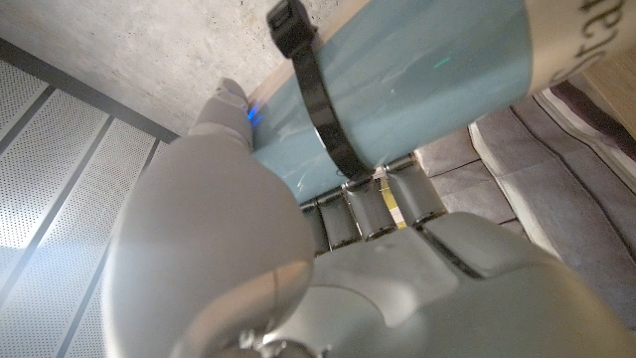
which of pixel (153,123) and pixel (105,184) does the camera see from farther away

pixel (153,123)

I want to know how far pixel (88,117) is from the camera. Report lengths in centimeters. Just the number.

99.6

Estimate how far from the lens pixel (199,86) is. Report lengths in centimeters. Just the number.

102.9

